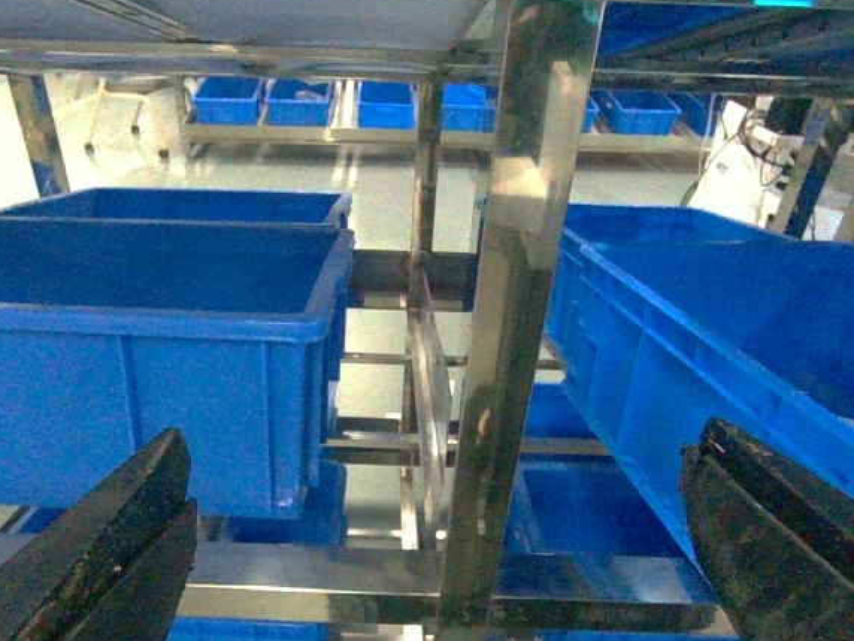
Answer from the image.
> How far ahead along the tool axis is the crate at 58,341 from the TCP?
[A] 10.7 inches [B] 23.1 inches
A
> Which way should I jog the tool to line it up with the crate at 58,341, left or right?
[A] left [B] right
A
